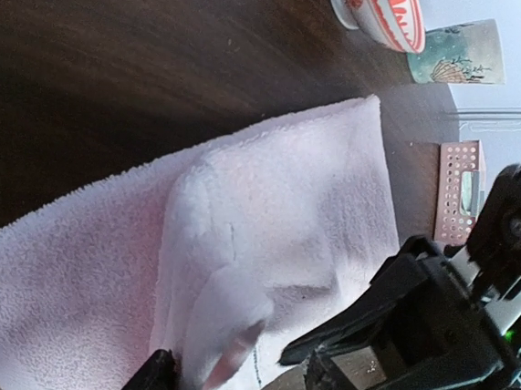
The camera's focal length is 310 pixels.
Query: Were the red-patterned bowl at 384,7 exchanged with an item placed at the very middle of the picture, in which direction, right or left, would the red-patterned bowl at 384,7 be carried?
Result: Left
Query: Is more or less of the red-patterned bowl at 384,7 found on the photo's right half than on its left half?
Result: More
